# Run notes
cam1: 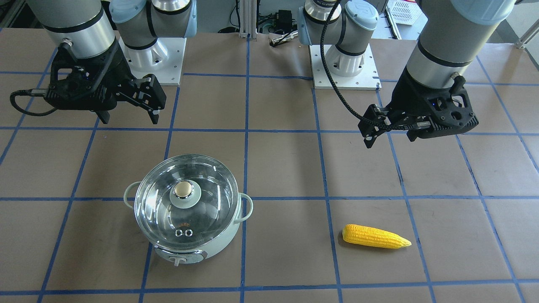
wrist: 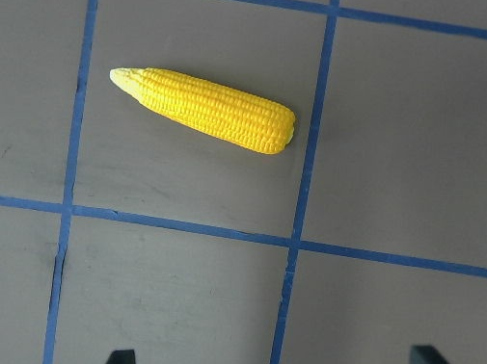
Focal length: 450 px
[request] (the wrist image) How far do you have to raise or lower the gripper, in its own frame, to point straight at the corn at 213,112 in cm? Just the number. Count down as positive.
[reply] -11.0
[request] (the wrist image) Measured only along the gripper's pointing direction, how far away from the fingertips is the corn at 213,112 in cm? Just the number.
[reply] 26.2
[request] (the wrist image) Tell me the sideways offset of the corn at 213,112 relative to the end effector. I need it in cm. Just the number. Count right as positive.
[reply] -3.1
